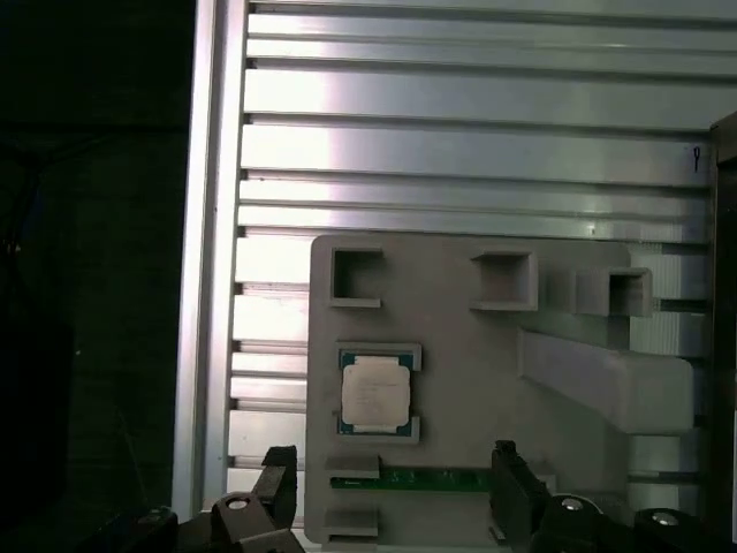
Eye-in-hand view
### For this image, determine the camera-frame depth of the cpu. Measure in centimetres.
29.3 centimetres

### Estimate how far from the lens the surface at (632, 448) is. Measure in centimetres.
31.3 centimetres

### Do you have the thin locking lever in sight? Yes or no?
no

